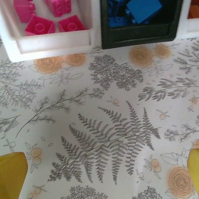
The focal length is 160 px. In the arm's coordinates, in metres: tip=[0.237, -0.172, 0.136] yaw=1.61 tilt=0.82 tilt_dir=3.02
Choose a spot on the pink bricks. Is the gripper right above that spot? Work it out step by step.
Pink bricks: at (40, 25)
Spot straight below the gripper: (90, 159)
Offset right in the picture: about -0.077 m
Offset up in the picture: about 0.178 m
Picture right, in the arm's axes = (cos(yaw), sin(yaw)) = (cos(1.61), sin(1.61)) = (-0.039, 0.999)
Picture up, in the arm's axes = (-sin(yaw), cos(yaw)) = (-0.999, -0.039)
Move = offset right * picture right + offset up * picture up = -0.077 * (-0.039, 0.999) + 0.178 * (-0.999, -0.039) = (-0.175, -0.084) m
Goal = tip + move = (0.237, -0.172) + (-0.175, -0.084) = (0.062, -0.256) m
Distance to move = sqrt((-0.175)^2 + (-0.084)^2) = 0.194 m
Lined up (within 0.02 m)? 0.194 >= 0.02, so no
